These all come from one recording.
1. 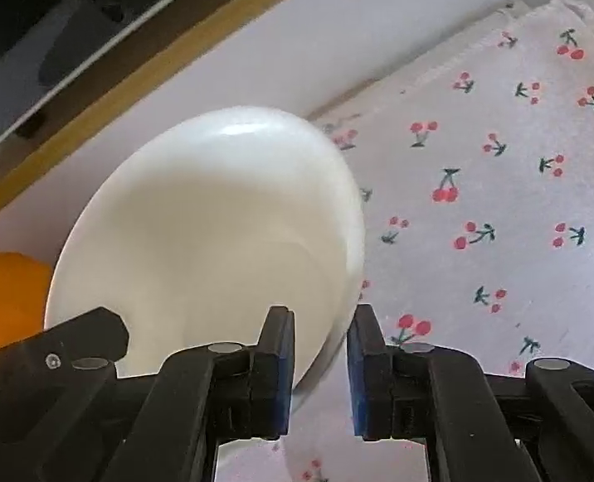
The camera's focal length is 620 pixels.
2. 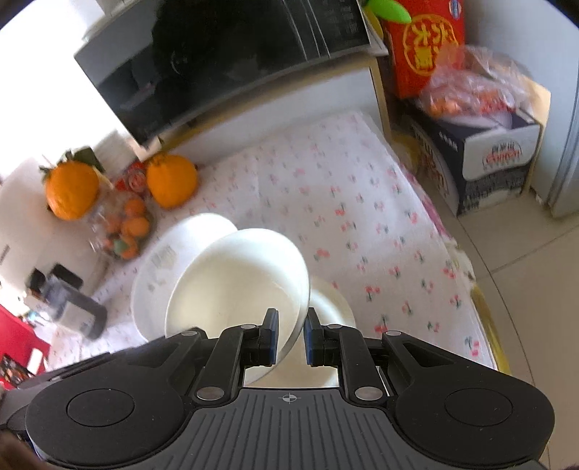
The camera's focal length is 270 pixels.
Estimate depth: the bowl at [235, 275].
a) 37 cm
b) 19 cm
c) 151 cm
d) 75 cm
b
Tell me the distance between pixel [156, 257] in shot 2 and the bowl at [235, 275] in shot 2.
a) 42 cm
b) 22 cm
b
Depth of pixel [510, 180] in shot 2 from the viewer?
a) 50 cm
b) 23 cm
a
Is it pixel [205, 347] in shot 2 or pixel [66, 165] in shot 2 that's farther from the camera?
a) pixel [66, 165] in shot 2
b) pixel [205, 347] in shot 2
a
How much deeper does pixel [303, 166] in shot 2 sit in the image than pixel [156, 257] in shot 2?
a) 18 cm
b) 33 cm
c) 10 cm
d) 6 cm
d
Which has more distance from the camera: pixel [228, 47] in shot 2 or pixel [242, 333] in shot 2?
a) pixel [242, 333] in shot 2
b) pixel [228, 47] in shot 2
b
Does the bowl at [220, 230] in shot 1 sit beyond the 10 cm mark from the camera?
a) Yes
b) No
a
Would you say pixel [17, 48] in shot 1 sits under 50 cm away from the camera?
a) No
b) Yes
b
